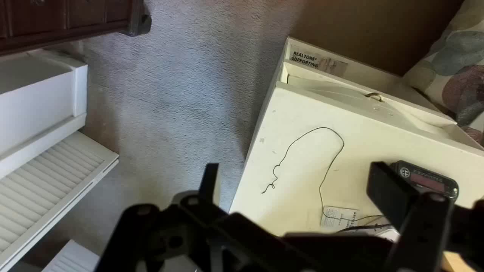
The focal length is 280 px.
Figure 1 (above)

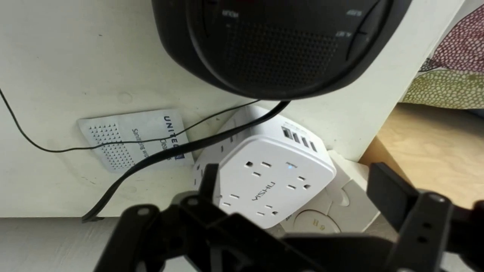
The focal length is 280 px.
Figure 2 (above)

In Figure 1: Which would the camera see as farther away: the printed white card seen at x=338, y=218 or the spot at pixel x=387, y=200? printed white card seen at x=338, y=218
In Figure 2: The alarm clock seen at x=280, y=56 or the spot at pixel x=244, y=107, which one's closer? alarm clock seen at x=280, y=56
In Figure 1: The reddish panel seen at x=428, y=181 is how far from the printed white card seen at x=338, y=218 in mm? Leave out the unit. 193
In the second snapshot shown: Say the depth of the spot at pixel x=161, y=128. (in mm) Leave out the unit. 227
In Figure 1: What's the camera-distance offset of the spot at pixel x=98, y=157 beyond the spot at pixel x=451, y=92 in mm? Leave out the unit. 646
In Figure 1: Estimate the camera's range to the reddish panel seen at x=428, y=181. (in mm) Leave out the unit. 505
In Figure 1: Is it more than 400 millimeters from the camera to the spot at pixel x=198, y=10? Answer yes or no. Yes
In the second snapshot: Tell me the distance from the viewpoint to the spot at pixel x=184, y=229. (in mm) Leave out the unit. 113
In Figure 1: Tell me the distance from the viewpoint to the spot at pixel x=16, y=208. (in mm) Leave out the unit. 1086
